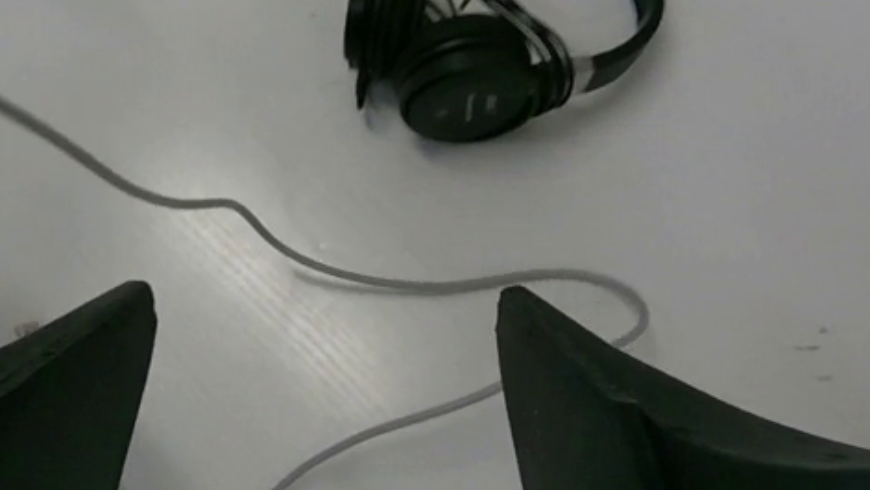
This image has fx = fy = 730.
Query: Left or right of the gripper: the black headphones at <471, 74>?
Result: right
